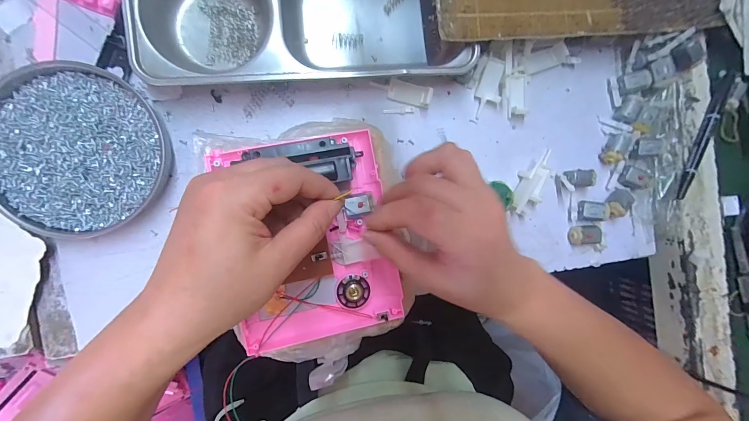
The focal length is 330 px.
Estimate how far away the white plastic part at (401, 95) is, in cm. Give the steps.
Edges: (370, 83), (431, 99)
Physical size across the line of sight ≈ 6.0 cm
Size in pixels = √((431 - 370)² + (99 - 83)²) = 63 px
Depth = focal length × physical size / size in pixels = 330 × 6.0 / 63 = 31.4 cm
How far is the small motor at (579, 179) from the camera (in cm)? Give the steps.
Edges: (562, 175), (595, 171)
Physical size across the line of sight ≈ 3.3 cm
Size in pixels = √((595 - 562)² + (175 - 171)²) = 33 px
Depth = focal length × physical size / size in pixels = 330 × 3.3 / 33 = 33.0 cm
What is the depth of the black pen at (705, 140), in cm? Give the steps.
Edges: (731, 70), (679, 199)
Physical size across the line of sight ≈ 14.2 cm
Size in pixels = √((731 - 679)² + (199 - 70)²) = 139 px
Depth = focal length × physical size / size in pixels = 330 × 14.2 / 139 = 33.7 cm
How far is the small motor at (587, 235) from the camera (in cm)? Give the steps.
Edges: (567, 236), (602, 233)
Physical size across the line of sight ≈ 3.6 cm
Size in pixels = √((602 - 567)² + (236 - 233)²) = 35 px
Depth = focal length × physical size / size in pixels = 330 × 3.6 / 35 = 33.9 cm
